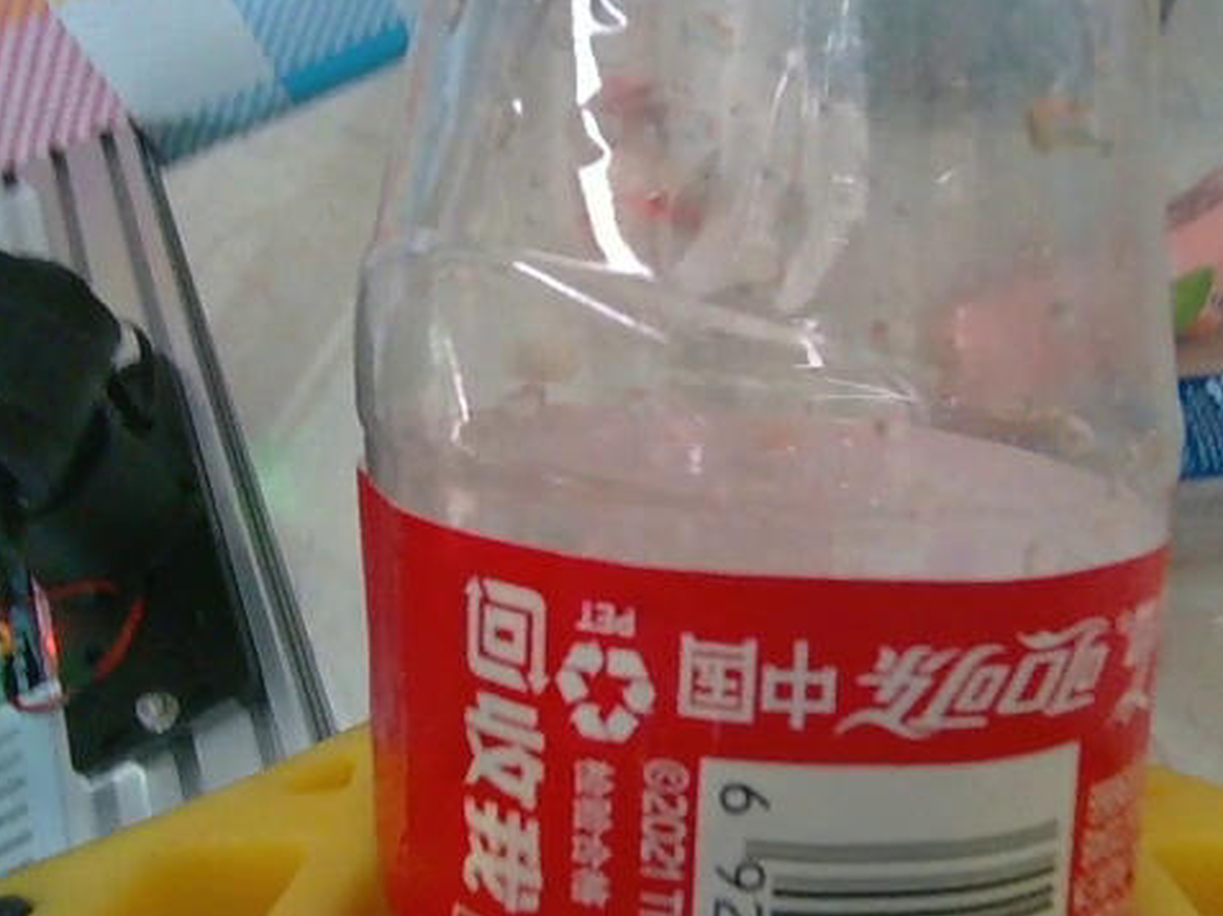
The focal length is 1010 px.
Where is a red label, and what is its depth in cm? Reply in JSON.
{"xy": [688, 796], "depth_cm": 5.3}
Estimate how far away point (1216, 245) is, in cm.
35.7
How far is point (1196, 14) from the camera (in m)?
0.525
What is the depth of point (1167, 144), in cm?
47.4
